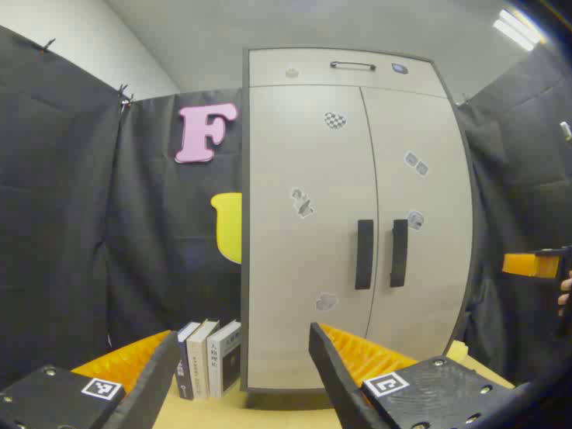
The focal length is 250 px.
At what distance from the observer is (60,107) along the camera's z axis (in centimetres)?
60.0

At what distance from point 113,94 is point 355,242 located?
4.463 feet

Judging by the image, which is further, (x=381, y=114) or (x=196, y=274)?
(x=196, y=274)

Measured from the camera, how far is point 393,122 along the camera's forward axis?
50.8cm

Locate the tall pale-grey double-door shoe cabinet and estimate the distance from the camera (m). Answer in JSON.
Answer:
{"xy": [351, 220], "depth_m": 0.502}

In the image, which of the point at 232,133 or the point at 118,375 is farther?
the point at 232,133

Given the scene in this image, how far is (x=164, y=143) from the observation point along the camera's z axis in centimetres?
101.3

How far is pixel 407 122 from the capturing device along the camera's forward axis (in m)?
0.51

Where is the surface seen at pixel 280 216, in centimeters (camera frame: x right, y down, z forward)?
(-1.1, 0.5, 50.7)

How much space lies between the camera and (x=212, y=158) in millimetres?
1045

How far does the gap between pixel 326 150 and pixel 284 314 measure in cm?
40.6

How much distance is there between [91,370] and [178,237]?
3.218 feet

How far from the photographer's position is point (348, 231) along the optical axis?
50.1 cm

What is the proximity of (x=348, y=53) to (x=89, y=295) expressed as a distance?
4.282 ft

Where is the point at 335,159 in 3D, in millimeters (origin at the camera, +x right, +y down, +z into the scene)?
(108, -130, 506)

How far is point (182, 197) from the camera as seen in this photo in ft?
3.29

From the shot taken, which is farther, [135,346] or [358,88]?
[358,88]

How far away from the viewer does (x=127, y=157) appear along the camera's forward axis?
95.1cm
